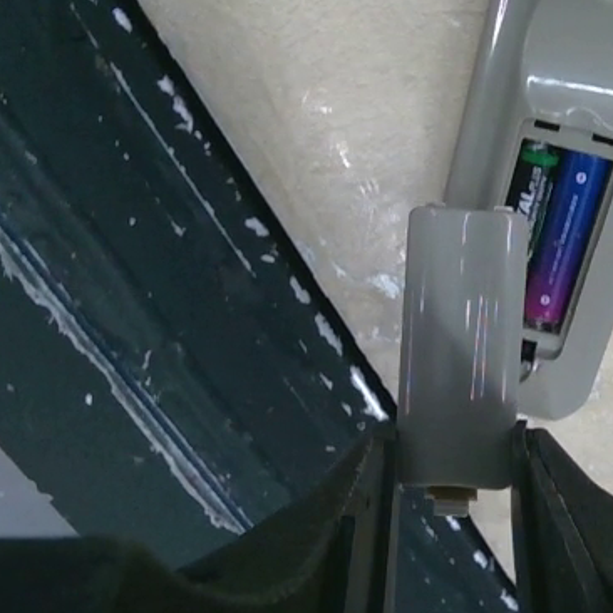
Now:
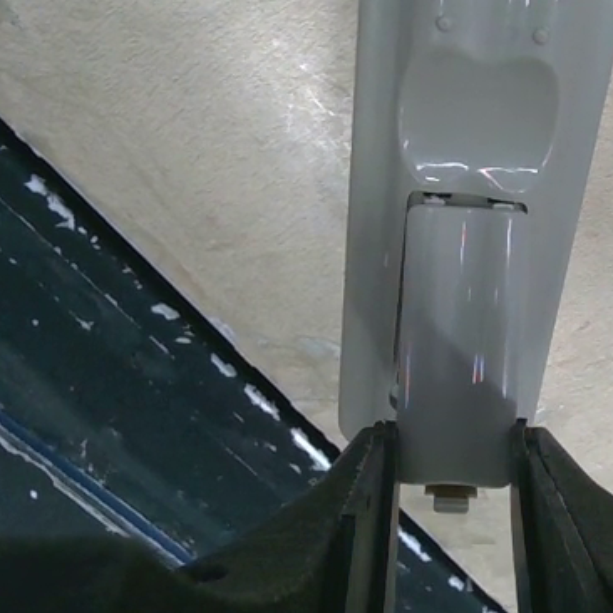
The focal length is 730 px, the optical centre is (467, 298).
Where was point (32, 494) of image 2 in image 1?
[87, 400]
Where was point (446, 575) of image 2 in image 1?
[471, 548]
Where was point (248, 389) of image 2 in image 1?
[318, 318]
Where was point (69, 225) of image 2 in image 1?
[187, 128]
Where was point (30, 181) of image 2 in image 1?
[162, 80]
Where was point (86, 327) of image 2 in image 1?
[178, 233]
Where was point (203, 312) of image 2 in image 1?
[291, 234]
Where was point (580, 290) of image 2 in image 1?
out of view
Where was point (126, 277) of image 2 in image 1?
[228, 187]
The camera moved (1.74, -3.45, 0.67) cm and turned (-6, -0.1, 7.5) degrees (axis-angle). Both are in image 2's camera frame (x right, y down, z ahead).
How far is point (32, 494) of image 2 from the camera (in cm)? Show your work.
Match in image 1: (87, 400)
Lens distortion: small
Without the rotation = (87, 400) rotated by (6, 0.1, -7.5) degrees = (105, 371)
Disparity in y = 371 − 494 = -123 px
Pixels from centre = 371 − 298 = 73 px
Depth = (focal length × move down − pixels from centre × move ahead) / disparity = (730 × (-3.45) − 73 × 0.67) / (-123) = (-2518.5 − 48.91) / (-123) = -2567.41 / (-123) = 20.9 cm
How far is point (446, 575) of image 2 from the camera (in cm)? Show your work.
Match in image 1: (471, 548)
Lens distortion: small
Without the rotation = (471, 548) rotated by (6, 0.1, -7.5) degrees = (499, 463)
Disparity in y = 463 − 575 = -112 px
Pixels from centre = 463 − 298 = 165 px
Depth = (focal length × move down − pixels from centre × move ahead) / disparity = (730 × (-3.45) − 165 × 0.67) / (-112) = (-2518.5 − 110.55) / (-112) = -2629.05 / (-112) = 23.5 cm
